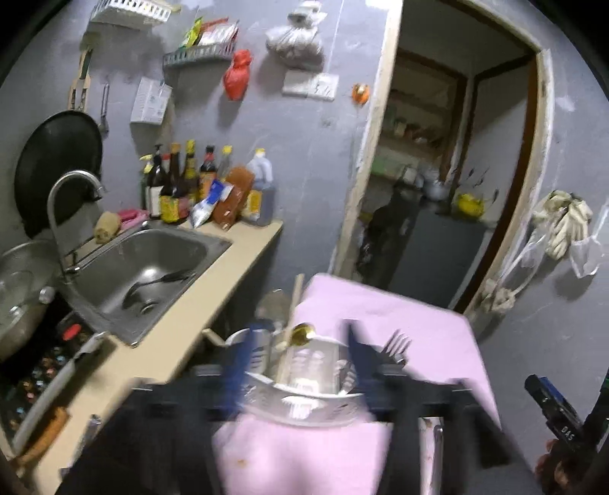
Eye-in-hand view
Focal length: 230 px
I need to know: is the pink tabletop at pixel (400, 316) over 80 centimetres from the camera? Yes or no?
No
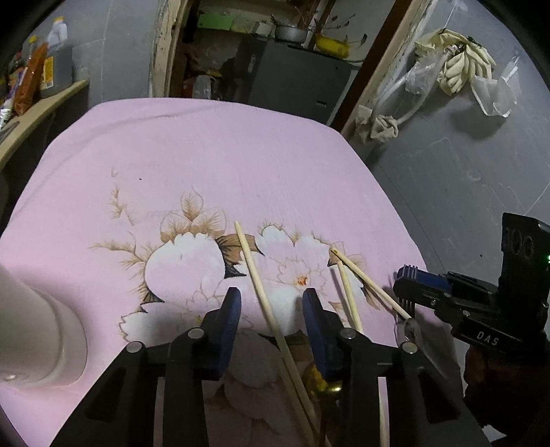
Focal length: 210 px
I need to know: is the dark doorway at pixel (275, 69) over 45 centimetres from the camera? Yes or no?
Yes
